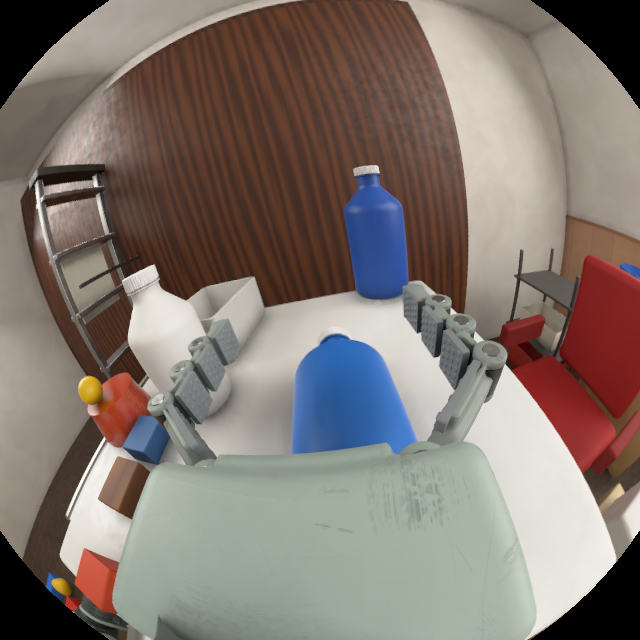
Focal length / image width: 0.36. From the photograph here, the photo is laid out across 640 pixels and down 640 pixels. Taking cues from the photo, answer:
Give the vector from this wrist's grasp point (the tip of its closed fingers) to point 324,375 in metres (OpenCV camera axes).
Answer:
(0.006, 0.044, 0.020)

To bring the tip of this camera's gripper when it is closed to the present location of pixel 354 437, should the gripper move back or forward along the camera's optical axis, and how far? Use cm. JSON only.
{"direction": "back", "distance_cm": 3.3}

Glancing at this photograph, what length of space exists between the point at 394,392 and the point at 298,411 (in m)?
0.073

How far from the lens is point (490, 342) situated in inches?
2.96

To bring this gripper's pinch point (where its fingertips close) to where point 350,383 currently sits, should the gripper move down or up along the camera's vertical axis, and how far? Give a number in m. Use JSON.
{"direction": "down", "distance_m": 0.046}

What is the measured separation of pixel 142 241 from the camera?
0.811 m

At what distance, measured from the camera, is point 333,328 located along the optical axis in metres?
0.275

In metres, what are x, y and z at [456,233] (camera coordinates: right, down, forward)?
(0.588, -0.373, 0.827)

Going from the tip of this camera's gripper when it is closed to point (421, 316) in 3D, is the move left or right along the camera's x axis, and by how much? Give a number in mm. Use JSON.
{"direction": "right", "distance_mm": 61}

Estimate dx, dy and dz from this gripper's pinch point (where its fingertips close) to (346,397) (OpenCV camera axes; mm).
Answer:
(20, 53, -5)

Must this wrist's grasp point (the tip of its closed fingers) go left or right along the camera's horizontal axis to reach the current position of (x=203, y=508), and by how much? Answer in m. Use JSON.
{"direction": "left", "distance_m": 0.021}

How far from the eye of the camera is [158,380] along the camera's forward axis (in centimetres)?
22.0

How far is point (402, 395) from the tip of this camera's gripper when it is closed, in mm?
163

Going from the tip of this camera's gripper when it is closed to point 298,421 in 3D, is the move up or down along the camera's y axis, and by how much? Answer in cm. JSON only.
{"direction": "down", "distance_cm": 7.4}

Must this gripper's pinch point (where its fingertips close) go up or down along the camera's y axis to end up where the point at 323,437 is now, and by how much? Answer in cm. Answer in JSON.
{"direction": "down", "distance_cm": 7.1}

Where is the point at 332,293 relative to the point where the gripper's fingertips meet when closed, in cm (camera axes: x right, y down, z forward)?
(5.5, -10.9, 81.3)

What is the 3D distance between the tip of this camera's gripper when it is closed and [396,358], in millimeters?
195

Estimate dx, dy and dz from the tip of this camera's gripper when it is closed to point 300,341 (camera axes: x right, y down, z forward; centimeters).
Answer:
(-3.0, 3.9, 23.9)

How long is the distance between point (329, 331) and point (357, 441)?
165 millimetres

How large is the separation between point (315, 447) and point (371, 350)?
0.105 meters
